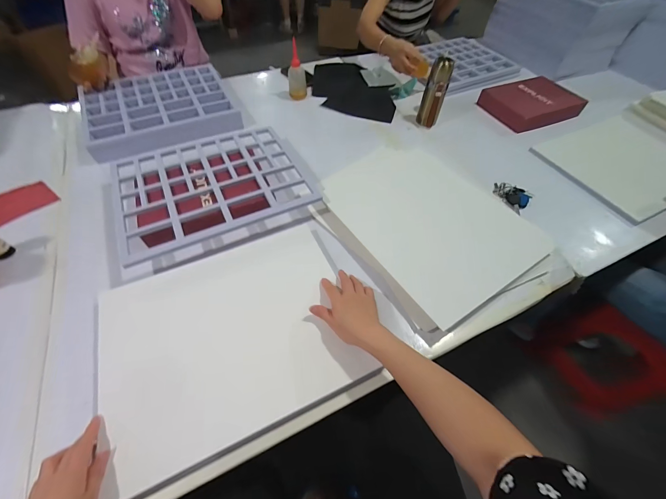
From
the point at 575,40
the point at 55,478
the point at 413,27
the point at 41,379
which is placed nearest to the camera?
the point at 55,478

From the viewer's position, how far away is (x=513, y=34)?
1.305 metres

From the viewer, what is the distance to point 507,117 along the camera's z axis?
1.014 metres

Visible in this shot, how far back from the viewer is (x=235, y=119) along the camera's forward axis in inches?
36.39

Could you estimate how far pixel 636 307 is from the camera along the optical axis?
0.872 metres

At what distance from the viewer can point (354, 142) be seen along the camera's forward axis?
0.986 m

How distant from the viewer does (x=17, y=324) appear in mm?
491

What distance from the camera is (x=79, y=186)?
2.546ft

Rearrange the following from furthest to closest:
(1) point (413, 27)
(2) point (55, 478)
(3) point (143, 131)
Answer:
(1) point (413, 27)
(3) point (143, 131)
(2) point (55, 478)

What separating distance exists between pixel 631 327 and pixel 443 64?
1.020 metres

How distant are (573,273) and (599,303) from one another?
1.773 ft

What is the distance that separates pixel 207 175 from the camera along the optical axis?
0.718 m

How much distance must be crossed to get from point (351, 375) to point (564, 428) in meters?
1.238

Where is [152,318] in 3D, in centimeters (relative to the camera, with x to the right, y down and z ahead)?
(-31.7, 12.2, 50.5)

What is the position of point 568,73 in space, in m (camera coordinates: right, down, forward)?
(1.003, -0.750, 1.224)

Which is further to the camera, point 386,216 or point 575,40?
point 575,40

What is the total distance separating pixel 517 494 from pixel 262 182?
669 millimetres

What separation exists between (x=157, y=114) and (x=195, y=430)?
0.909 metres

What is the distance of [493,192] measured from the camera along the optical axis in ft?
2.638

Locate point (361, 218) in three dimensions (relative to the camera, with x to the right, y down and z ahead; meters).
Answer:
(0.101, -0.112, 1.024)

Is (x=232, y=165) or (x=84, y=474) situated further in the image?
(x=232, y=165)

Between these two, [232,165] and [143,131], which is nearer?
[232,165]

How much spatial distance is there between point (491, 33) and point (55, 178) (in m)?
1.844
